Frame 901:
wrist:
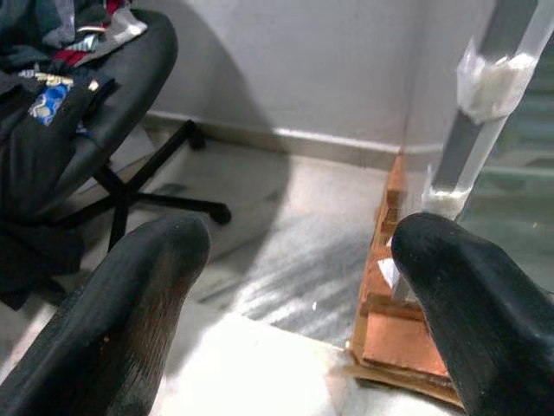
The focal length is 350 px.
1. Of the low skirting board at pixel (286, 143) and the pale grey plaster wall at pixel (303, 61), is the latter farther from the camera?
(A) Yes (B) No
(B)
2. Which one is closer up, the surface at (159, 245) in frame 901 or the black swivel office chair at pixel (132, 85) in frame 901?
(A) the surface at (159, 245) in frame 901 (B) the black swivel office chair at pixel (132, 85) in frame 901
(A)
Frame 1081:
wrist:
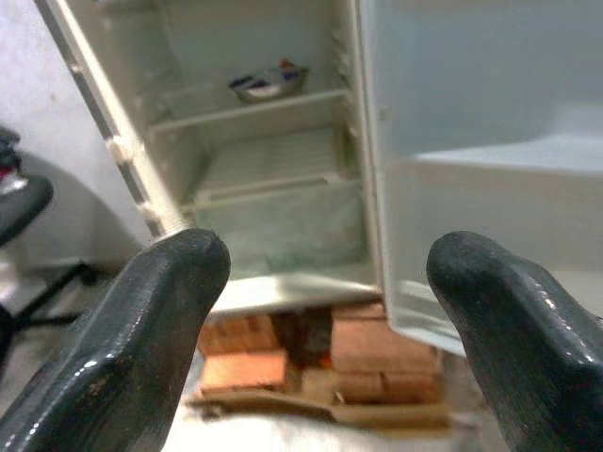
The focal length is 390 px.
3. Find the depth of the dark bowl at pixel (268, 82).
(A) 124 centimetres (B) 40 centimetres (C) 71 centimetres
(C)
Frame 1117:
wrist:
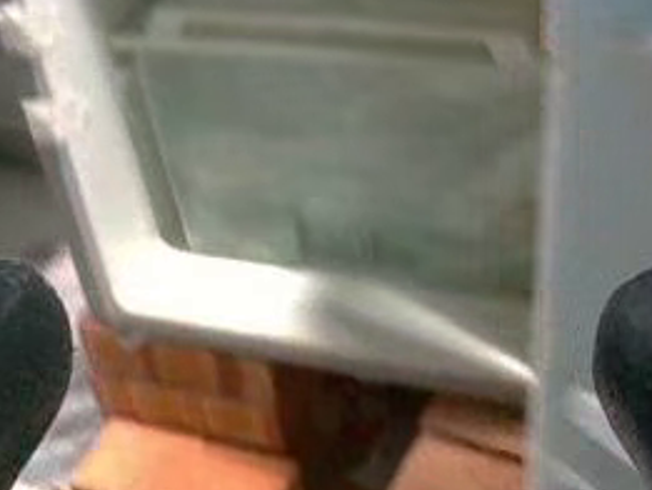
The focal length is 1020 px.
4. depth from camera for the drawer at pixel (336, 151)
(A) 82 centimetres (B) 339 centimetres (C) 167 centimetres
(A)
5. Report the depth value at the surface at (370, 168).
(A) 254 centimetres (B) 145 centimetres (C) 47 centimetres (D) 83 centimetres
(D)
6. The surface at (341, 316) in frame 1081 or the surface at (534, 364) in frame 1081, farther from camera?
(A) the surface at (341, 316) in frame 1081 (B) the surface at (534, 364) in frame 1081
(A)
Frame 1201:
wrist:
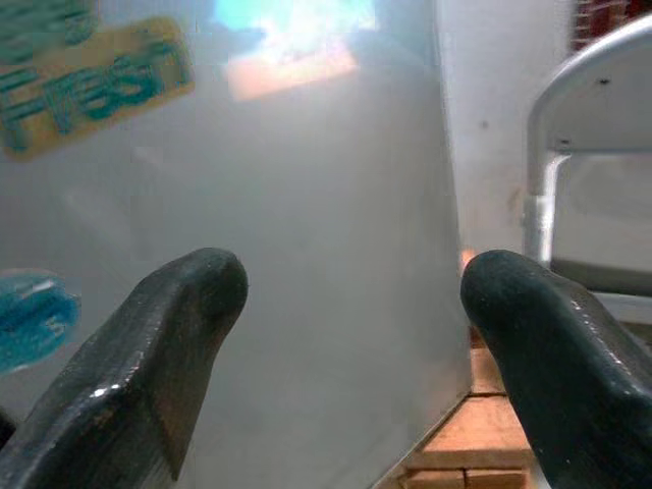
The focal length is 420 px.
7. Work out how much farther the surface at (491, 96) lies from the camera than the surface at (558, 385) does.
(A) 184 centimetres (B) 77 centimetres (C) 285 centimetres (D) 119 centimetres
(B)
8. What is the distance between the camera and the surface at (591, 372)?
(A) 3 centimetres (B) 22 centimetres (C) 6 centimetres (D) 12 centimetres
(C)
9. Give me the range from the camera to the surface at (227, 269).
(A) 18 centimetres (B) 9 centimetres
(B)
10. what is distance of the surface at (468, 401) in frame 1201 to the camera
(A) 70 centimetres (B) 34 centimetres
(A)
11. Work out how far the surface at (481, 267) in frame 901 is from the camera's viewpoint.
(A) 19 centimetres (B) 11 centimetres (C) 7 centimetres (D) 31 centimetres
(C)
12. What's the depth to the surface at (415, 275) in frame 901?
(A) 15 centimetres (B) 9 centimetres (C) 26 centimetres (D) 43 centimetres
(B)
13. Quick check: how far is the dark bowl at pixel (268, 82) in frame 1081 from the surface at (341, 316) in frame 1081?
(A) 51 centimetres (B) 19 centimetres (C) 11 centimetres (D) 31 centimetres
(A)
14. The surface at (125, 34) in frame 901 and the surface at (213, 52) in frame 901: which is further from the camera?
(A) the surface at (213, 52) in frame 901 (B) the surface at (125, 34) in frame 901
(A)
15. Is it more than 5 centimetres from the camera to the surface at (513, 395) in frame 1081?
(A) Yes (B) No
(A)
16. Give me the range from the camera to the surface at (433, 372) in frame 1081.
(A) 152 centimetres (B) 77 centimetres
(B)
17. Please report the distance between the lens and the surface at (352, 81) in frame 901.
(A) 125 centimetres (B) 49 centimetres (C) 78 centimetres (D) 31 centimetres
(C)
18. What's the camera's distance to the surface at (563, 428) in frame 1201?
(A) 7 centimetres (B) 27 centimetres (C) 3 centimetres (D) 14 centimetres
(A)
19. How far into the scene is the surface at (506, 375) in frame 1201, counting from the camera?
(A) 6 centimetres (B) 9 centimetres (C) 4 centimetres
(B)
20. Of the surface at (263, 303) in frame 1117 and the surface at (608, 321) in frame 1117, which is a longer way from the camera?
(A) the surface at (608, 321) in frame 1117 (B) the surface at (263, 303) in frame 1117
(B)
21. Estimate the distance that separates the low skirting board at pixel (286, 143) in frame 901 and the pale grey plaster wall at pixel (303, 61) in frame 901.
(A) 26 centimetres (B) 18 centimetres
(A)
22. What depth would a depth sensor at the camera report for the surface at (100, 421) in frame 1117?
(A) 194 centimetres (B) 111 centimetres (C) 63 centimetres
(B)
